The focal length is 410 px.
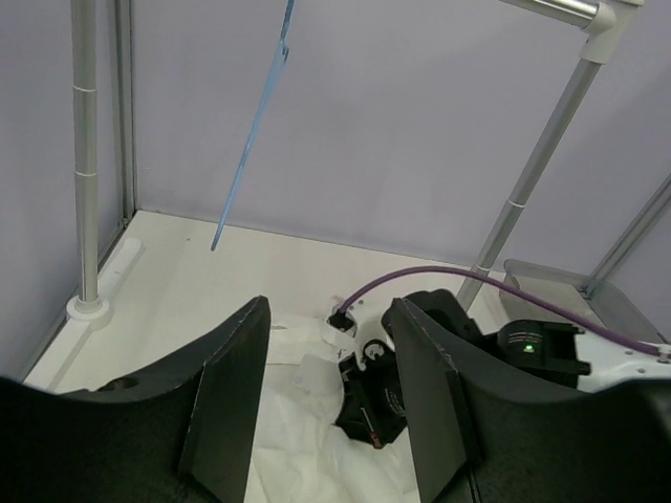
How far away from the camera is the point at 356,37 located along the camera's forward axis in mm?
728

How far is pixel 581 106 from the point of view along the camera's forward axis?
82.9 cm

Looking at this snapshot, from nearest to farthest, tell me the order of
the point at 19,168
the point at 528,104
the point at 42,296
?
the point at 19,168, the point at 42,296, the point at 528,104

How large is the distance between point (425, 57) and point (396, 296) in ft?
1.539

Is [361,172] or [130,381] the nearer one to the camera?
[130,381]

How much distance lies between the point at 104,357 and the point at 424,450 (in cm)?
59.8

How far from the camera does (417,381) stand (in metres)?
0.109

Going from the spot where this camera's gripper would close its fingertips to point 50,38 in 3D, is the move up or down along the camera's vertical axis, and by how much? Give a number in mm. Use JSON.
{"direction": "up", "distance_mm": 290}

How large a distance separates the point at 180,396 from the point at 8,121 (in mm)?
543

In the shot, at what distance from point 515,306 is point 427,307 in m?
0.591

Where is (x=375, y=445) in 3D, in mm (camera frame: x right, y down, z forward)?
(43, 212, 451)

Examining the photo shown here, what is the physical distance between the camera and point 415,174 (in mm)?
901

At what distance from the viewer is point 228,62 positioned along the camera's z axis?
29.16 inches

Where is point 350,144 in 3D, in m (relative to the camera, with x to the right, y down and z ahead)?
(0.028, -0.231, 0.850)

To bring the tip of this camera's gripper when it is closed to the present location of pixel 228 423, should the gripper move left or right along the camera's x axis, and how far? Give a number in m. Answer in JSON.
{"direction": "left", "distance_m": 0.023}

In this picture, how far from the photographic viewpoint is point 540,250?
105.5 cm

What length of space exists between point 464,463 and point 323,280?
0.776 metres

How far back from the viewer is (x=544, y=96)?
81.3cm

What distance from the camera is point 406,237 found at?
100.4cm

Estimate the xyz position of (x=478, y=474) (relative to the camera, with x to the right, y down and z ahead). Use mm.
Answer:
(23, 36, 66)

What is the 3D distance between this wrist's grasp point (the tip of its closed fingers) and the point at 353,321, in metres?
0.311

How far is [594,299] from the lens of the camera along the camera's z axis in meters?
1.038

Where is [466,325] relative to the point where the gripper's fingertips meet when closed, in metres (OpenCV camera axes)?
(0.125, 0.048, 0.241)

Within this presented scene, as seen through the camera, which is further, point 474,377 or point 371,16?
point 371,16

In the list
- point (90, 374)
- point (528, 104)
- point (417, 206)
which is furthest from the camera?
point (417, 206)

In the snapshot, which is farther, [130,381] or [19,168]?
[19,168]

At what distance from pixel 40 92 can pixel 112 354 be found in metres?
0.357
